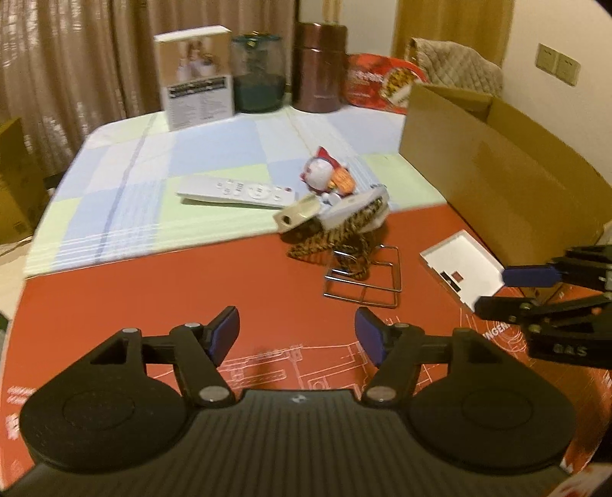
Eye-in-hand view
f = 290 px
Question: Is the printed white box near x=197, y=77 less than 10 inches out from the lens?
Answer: no

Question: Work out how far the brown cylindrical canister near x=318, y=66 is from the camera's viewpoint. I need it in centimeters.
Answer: I'd estimate 48.3 centimeters.

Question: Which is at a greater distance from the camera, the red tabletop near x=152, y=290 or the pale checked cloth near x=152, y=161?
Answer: Farther: the pale checked cloth

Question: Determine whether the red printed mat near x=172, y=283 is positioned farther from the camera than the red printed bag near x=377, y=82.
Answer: no

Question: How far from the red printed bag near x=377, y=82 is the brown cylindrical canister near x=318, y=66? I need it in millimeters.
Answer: Best guess: 155 millimeters.

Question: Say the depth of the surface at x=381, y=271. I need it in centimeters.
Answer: Roughly 27.8 centimeters from the viewpoint.

